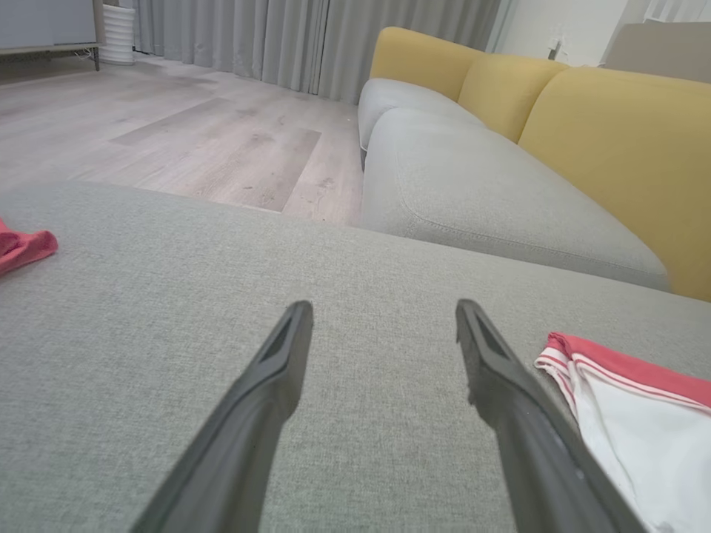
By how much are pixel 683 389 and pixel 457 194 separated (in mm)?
464

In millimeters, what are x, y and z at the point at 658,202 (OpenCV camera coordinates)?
(671, -144, 749)

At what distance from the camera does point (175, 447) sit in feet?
0.536

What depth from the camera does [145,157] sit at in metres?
1.378

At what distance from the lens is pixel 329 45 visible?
318.5 centimetres

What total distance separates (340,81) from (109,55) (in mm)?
1728

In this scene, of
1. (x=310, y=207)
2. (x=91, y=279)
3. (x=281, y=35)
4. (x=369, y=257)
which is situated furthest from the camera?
(x=281, y=35)

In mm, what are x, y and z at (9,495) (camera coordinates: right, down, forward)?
(-135, 89, 138)

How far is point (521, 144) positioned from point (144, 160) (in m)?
1.454

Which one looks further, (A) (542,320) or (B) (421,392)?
(A) (542,320)

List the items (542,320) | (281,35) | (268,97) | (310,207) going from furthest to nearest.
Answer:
(281,35) → (268,97) → (310,207) → (542,320)

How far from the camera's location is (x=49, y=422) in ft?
0.537

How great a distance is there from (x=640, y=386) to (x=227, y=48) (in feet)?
12.530

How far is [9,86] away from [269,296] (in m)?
2.308

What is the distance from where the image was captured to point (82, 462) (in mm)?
152

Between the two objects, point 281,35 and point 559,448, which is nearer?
point 559,448

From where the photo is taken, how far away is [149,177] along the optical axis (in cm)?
124.9

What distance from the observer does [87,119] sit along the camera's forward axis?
1585 millimetres

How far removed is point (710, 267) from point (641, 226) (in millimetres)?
192

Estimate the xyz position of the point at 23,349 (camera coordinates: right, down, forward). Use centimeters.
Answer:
(-17.4, 4.4, 19.3)

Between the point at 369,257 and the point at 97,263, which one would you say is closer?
the point at 97,263

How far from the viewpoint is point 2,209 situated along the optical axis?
0.315 m

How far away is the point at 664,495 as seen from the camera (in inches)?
6.58
